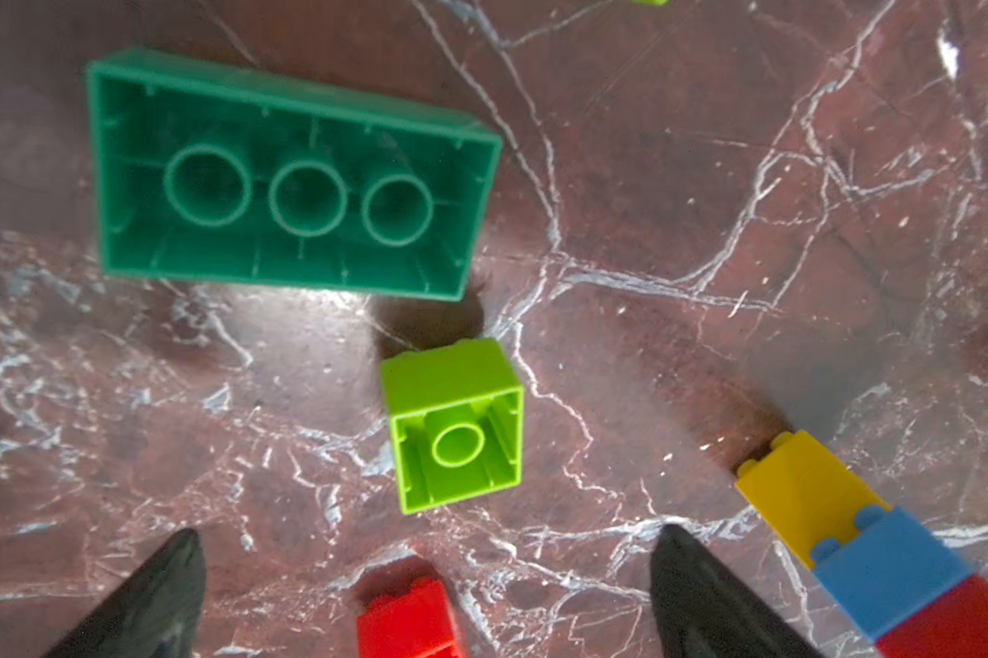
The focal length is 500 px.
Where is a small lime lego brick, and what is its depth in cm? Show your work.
Location: (451, 388)
Opposite edges: (446, 347), (470, 497)
Span in the image = √((470 − 446)² + (497 − 347)²) = 152 px
Real span ≈ 3.7 cm
Depth = focal length × real span ÷ span in the image = 500 × 3.7 ÷ 152 = 12.2 cm
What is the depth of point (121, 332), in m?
0.112
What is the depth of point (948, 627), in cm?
12.6
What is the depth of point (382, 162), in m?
0.091
